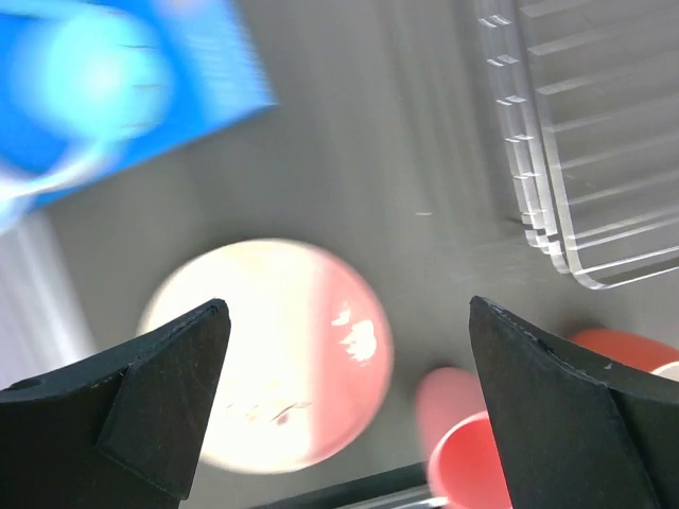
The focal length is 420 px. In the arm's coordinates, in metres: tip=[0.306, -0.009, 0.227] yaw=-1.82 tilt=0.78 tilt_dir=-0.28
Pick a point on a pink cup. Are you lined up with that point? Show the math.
Pink cup: at (465, 474)
Spot straight below the gripper: (343, 256)
Gap right in the picture ≈ 0.089 m
Gap up in the picture ≈ -0.159 m
Picture right, in the arm's axes = (cos(yaw), sin(yaw)) = (cos(-1.82), sin(-1.82)) = (-0.247, -0.969)
Picture up, in the arm's axes = (-sin(yaw), cos(yaw)) = (0.969, -0.247)
Move = gap right · picture right + gap up · picture up = 0.089 · (-0.247, -0.969) + (-0.159) · (0.969, -0.247) = (-0.176, -0.047) m
Goal = tip + move = (0.306, -0.009) + (-0.176, -0.047) = (0.130, -0.056) m
Length of the move = √((-0.176)² + (-0.047)²) = 0.182 m
Lined up (within 0.02 m)? 0.182 ≥ 0.02, so no
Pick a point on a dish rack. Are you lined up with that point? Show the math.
Dish rack: at (584, 71)
Spot straight below the gripper: (343, 256)
Gap right in the picture ≈ 0.203 m
Gap up in the picture ≈ 0.155 m
Picture right, in the arm's axes = (cos(yaw), sin(yaw)) = (cos(-1.82), sin(-1.82)) = (-0.247, -0.969)
Picture up, in the arm's axes = (-sin(yaw), cos(yaw)) = (0.969, -0.247)
Move = gap right · picture right + gap up · picture up = 0.203 · (-0.247, -0.969) + 0.155 · (0.969, -0.247) = (0.100, -0.235) m
Goal = tip + move = (0.306, -0.009) + (0.100, -0.235) = (0.406, -0.244) m
Length of the move = √(0.100² + (-0.235)²) = 0.255 m
Lined up (within 0.02 m)? 0.255 ≥ 0.02, so no
